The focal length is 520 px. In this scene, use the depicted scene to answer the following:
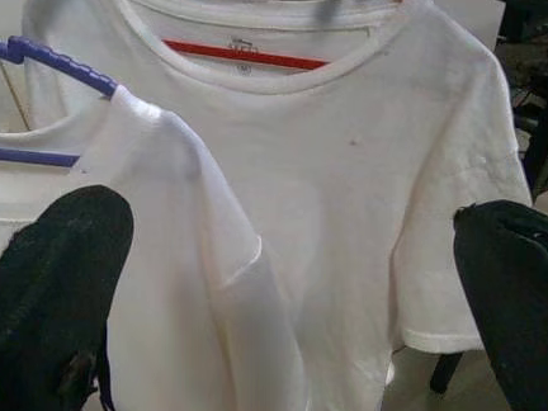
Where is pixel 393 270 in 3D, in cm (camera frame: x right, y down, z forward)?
(8.9, 4.9, 39.6)

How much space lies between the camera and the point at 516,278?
84mm

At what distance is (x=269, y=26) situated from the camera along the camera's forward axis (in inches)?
13.27

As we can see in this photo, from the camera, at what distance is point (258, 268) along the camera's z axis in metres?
0.29

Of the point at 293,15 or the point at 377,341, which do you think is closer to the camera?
the point at 293,15

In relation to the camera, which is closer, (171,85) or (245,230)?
(245,230)

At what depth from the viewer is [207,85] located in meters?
0.36

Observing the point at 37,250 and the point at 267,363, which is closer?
the point at 37,250

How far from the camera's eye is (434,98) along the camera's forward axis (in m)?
0.33

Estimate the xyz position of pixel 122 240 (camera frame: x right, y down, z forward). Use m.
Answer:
(-0.029, 0.007, 0.098)

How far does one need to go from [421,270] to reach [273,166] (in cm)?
13.0

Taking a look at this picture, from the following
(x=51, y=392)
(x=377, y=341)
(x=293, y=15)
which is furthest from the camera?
(x=377, y=341)

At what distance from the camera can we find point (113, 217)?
93mm

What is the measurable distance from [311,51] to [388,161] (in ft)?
0.30

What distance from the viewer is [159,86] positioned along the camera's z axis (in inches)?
14.96

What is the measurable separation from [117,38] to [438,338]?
31.4cm

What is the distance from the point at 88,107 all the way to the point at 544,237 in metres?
0.21

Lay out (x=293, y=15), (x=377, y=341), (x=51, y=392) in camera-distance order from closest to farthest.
(x=51, y=392) < (x=293, y=15) < (x=377, y=341)

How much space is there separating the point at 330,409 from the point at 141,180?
32.2 cm

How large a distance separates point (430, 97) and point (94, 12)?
0.24 meters

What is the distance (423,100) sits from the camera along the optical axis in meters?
0.33

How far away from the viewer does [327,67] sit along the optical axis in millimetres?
334

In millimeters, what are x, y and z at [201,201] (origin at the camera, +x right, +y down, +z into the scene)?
(-37, -2, 259)
